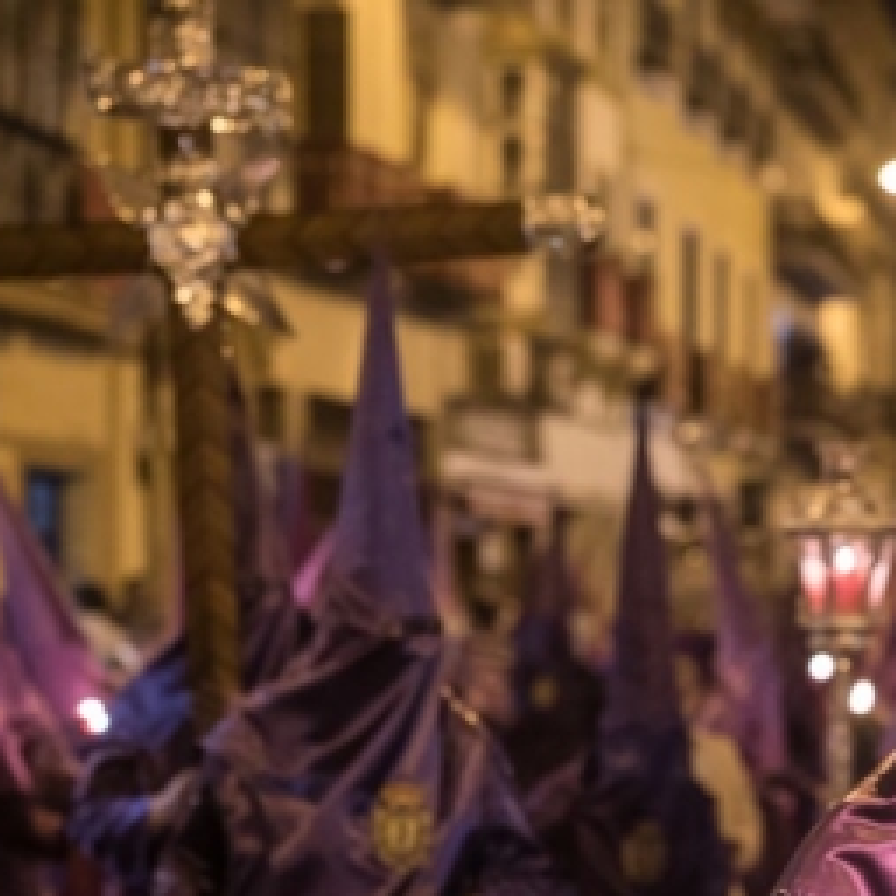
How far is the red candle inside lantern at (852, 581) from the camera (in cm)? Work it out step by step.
Edges: (858, 538), (845, 616)
Actual span ≈ 23.4 cm
Span in pixels = √((858 − 845)² + (616 − 538)²) = 79 px
Focal length ≈ 2820 px
Distance = focal length × actual span / span in pixels = 2820 × 23.4 / 79 = 835.3 cm
